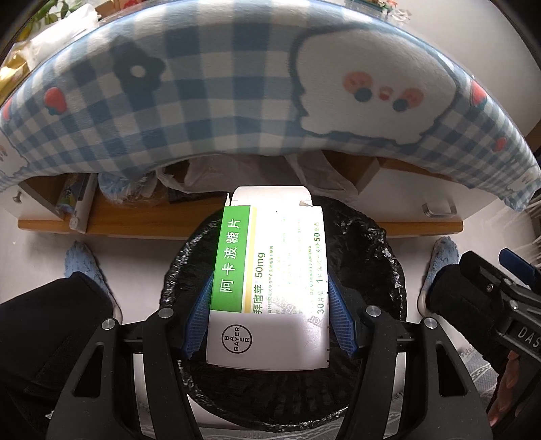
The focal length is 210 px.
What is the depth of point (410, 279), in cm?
47.8
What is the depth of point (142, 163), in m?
0.12
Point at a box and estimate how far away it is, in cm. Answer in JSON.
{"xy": [269, 303], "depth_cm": 9.7}
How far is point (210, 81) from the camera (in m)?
0.08
